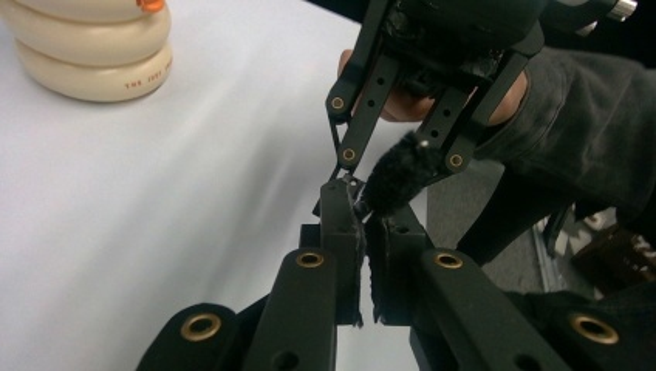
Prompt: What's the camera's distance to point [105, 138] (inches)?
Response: about 9.5 inches

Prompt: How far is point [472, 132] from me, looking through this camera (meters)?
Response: about 0.150 meters

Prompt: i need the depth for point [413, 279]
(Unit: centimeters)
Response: about 7.7 centimeters

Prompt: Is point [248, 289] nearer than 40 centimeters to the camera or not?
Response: yes

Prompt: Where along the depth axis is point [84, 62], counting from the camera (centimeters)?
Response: about 22.7 centimeters

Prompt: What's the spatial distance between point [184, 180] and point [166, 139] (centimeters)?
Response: about 4.0 centimeters

